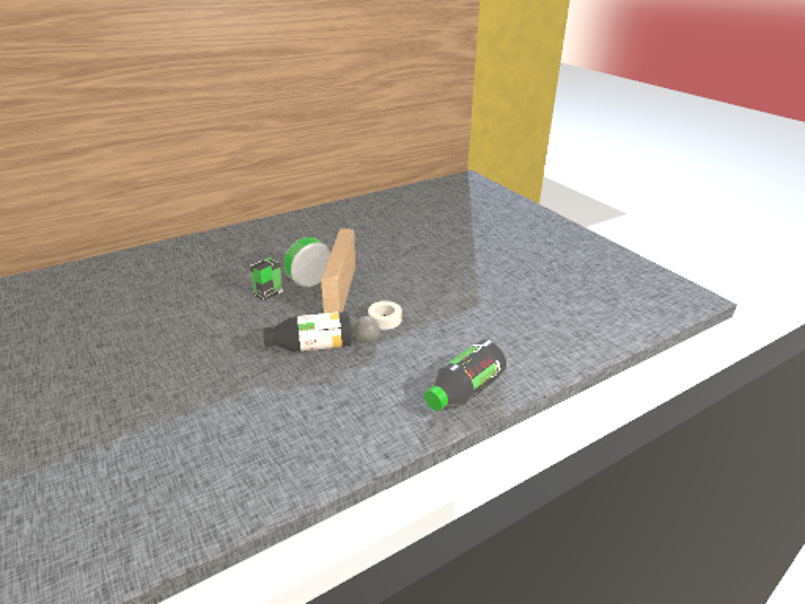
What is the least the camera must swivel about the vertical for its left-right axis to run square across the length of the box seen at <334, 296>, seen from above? Around 4°
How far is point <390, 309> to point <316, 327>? Around 15.2 cm
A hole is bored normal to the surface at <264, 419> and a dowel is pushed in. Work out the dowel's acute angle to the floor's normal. Around 0°
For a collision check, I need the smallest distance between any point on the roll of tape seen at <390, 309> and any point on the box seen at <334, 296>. Around 4.6 cm
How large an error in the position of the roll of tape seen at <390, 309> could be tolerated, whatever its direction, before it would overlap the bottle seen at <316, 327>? Around 4.1 cm
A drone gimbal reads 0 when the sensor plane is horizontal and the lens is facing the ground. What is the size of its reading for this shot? Around 57°
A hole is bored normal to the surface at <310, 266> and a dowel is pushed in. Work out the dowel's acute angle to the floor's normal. Around 90°
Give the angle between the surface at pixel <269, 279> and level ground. Around 89°
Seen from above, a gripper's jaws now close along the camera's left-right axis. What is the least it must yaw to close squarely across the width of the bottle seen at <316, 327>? Around 79°
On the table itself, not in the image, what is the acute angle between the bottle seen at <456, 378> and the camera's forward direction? Around 44°
